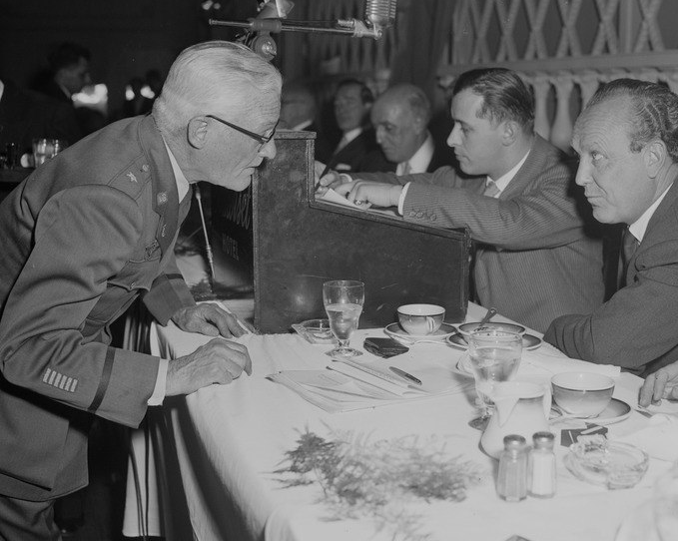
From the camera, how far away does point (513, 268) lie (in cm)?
300

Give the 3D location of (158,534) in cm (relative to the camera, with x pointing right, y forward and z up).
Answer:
(-49, 233, -72)

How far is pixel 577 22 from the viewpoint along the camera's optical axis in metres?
5.40

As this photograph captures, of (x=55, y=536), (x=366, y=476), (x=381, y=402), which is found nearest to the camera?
(x=366, y=476)

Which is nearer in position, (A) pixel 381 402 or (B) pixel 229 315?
(A) pixel 381 402

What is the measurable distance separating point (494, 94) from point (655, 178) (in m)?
0.91

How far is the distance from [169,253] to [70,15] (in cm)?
855

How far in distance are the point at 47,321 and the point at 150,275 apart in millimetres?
386

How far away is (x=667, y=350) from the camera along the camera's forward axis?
2146 millimetres

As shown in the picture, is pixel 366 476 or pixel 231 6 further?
pixel 231 6

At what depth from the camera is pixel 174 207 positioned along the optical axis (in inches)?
74.3

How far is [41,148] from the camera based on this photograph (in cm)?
375

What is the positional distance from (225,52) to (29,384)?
791mm

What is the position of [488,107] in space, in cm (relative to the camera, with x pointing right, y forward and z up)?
(53, 302, 58)

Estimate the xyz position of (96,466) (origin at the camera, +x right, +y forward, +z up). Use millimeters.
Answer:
(-1018, 3603, -826)

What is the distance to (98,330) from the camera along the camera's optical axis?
203 cm

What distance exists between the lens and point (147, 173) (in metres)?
1.77

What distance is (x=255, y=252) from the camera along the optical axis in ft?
7.37

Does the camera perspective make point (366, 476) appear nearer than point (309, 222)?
Yes

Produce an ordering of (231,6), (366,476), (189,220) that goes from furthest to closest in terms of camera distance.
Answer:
(231,6) → (189,220) → (366,476)

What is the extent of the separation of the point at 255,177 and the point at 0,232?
646mm

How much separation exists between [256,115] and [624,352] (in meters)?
1.06

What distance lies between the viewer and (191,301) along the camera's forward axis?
7.85 feet
